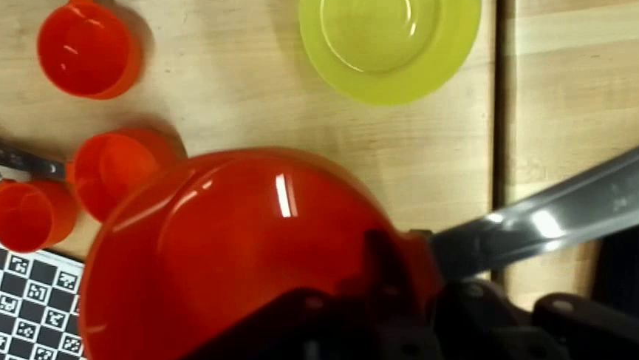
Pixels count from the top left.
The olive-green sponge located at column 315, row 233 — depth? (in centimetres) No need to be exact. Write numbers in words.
Not in this picture.
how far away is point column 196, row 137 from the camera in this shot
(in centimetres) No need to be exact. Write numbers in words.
Forty-two centimetres.
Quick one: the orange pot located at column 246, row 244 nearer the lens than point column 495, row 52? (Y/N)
Y.
